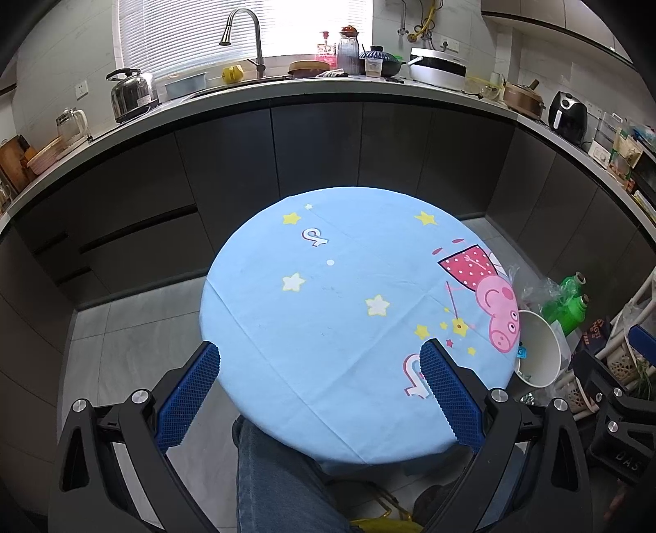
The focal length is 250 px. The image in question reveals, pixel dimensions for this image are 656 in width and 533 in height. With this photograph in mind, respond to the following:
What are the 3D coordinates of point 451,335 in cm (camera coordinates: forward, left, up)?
(33.2, -19.3, -8.8)

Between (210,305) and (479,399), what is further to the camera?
(210,305)

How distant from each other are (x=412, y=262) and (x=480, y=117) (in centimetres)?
110.0

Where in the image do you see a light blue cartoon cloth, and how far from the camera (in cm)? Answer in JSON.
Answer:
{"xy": [328, 312], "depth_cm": 36.7}

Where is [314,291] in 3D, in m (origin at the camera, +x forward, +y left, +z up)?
(0.393, 0.011, -0.024)

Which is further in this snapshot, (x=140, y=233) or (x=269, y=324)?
(x=140, y=233)

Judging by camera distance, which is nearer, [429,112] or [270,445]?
[270,445]

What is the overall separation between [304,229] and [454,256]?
300 mm

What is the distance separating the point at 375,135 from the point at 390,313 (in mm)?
814

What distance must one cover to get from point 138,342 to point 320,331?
103.8cm

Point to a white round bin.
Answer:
(541, 349)

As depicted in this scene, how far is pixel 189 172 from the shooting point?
0.771m

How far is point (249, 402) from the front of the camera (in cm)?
27.6

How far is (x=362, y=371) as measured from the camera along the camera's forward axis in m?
0.305

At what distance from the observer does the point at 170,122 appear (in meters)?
0.612

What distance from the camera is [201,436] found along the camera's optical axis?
2.279ft

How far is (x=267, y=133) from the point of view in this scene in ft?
2.516

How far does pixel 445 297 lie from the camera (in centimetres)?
37.7

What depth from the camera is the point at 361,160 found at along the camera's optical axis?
0.955 meters
